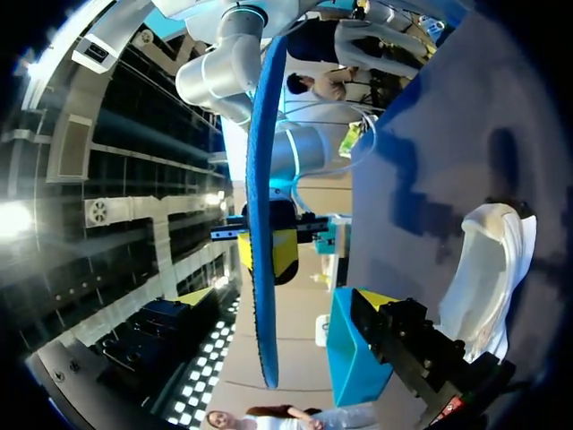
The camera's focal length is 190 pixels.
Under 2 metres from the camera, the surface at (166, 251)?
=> nope
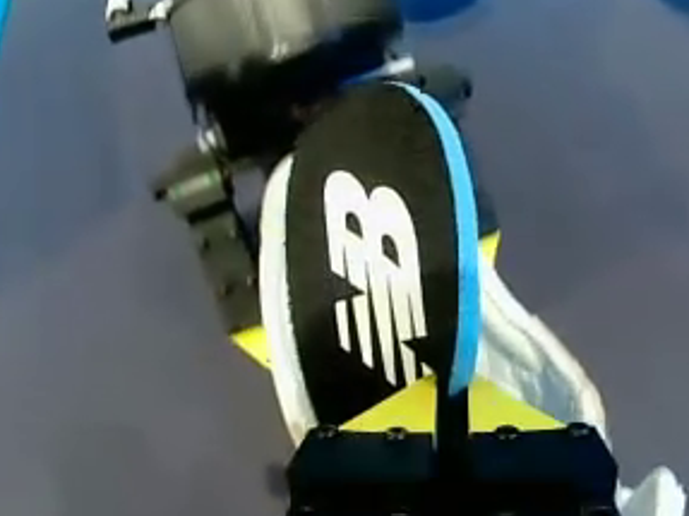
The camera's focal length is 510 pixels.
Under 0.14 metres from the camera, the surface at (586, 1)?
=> nope
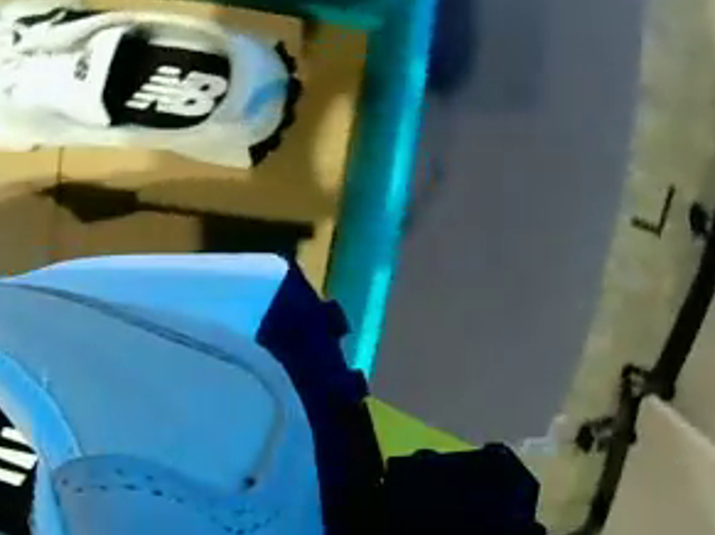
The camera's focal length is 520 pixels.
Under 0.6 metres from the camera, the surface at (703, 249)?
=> nope
